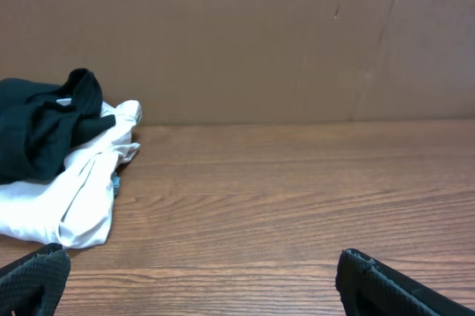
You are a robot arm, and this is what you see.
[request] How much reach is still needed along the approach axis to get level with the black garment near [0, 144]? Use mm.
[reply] ~209 millimetres
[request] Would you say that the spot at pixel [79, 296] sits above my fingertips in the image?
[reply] No
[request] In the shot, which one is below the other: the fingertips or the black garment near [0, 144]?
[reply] The fingertips
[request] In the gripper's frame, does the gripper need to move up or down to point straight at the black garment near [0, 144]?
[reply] Down
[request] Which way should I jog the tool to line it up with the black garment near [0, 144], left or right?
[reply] Left
